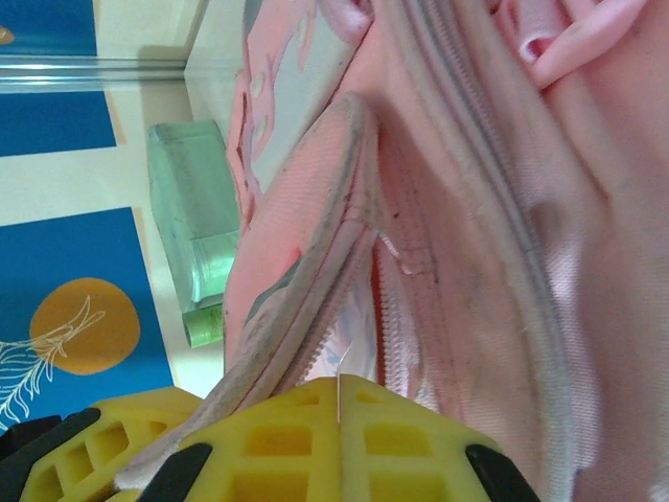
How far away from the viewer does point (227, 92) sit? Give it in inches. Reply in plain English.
About 21.4 inches from the camera.
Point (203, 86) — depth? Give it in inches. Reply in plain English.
It's roughly 25.1 inches from the lens.
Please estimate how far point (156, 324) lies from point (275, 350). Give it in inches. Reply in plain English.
Roughly 28.7 inches in a straight line.
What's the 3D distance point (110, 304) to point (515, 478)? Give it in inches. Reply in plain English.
They're about 30.3 inches apart.
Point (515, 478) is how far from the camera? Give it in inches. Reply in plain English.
About 2.2 inches.
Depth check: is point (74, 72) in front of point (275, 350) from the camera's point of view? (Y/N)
N
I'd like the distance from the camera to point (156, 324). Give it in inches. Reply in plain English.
Somewhere near 29.0 inches.
